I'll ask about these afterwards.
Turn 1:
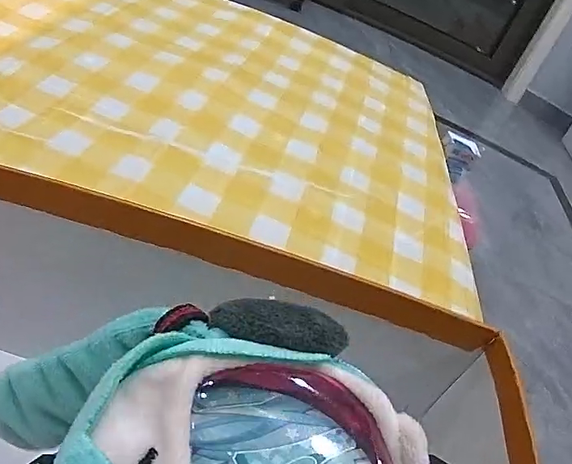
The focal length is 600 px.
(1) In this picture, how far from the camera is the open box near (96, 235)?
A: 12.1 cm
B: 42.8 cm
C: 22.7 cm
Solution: C
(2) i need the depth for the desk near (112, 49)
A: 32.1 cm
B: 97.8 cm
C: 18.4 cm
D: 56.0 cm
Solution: D
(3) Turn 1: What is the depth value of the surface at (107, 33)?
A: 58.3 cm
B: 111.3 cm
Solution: A
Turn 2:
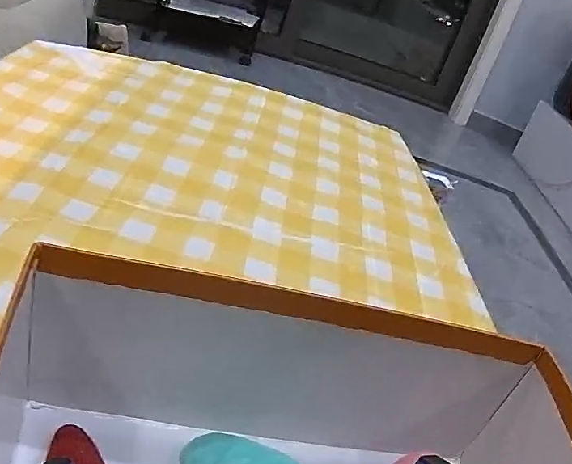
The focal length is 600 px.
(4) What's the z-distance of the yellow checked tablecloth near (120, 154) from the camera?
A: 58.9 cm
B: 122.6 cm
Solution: A
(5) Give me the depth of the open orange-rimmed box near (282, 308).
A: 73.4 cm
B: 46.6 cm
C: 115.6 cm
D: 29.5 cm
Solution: D
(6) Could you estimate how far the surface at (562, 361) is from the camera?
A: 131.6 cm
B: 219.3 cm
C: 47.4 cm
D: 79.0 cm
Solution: A
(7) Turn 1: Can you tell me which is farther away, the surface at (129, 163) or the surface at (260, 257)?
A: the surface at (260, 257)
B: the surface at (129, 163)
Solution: B
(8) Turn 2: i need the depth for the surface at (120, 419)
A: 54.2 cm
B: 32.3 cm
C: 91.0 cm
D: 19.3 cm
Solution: B
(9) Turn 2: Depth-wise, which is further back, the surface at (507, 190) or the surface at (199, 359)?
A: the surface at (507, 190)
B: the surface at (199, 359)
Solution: A
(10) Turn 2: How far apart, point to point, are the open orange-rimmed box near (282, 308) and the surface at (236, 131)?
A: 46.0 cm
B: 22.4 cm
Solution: A
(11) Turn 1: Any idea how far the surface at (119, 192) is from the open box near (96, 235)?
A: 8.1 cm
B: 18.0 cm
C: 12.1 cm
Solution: B
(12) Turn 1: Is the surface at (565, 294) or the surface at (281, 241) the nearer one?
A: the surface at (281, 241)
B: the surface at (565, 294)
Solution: A
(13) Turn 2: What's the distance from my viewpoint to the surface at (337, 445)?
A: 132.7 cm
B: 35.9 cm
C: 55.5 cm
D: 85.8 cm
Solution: B
